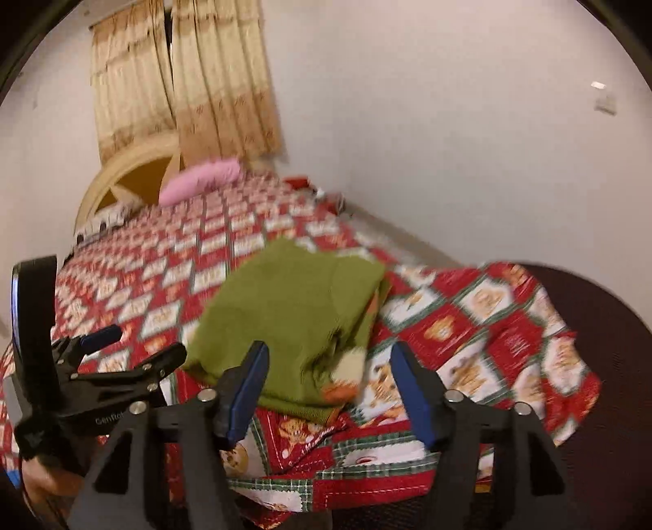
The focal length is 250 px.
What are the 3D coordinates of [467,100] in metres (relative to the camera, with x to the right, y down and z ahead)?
(0.616, -0.796, 0.760)

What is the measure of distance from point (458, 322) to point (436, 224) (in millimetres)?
1217

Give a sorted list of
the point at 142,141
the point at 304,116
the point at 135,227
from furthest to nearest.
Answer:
the point at 304,116
the point at 142,141
the point at 135,227

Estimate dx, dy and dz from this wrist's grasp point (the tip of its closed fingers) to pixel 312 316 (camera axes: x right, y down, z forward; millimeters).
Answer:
(-16, -1, 125)

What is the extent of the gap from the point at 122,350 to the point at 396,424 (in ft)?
1.413

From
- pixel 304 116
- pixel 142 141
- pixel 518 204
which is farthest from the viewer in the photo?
pixel 304 116

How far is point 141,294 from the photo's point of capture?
18.33 inches

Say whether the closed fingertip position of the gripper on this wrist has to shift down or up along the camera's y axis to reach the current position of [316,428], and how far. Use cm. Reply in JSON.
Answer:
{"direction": "down", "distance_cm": 9.5}

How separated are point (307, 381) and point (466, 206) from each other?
1.222 metres

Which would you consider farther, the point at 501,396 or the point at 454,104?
the point at 454,104

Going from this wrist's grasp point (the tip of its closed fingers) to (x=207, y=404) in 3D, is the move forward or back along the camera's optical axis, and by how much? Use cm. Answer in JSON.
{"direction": "back", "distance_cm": 5.8}

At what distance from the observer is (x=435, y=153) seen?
1.108m

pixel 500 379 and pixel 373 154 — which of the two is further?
pixel 373 154

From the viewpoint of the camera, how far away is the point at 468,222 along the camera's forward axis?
3.650 ft

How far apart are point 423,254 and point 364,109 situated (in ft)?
3.551

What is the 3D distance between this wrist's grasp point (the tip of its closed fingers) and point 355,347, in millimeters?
119

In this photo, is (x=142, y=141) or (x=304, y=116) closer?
(x=142, y=141)

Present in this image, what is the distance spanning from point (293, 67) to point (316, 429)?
2314 mm

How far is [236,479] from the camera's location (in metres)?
0.160

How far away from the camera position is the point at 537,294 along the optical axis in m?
0.285

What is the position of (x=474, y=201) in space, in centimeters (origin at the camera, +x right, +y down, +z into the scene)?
(70.7, -38.9, 102.2)

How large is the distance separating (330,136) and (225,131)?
0.895m

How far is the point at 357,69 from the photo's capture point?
4.080ft

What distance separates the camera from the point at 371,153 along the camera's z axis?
159.7 cm

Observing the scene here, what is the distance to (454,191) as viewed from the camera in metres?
1.114

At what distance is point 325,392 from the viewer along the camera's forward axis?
201 millimetres

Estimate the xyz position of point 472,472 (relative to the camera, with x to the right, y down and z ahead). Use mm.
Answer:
(38, 50, 44)
